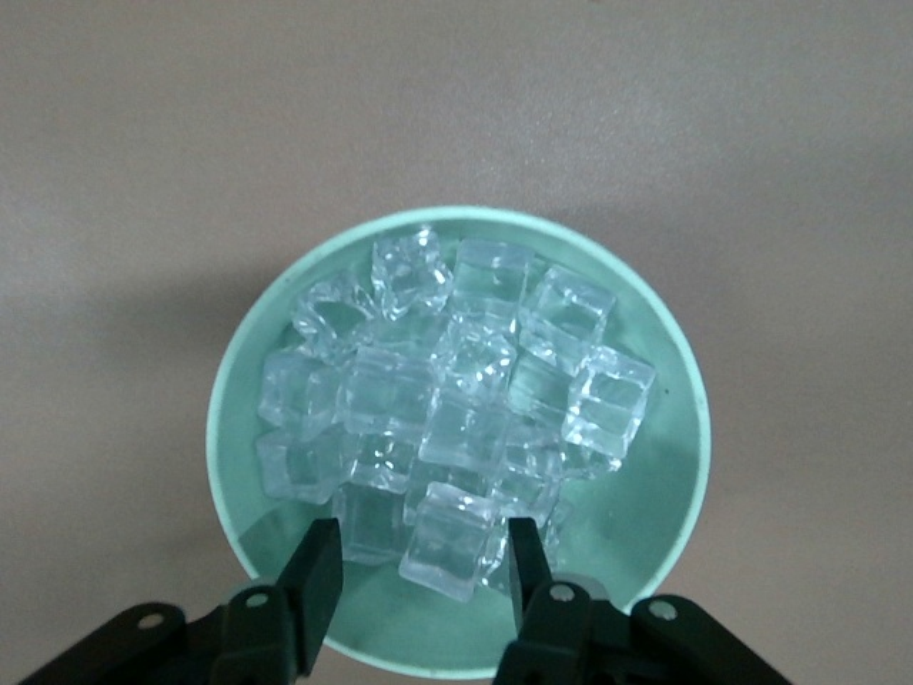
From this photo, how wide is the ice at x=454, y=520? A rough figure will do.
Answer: 1 in
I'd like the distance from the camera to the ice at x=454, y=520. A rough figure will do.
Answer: 7 in
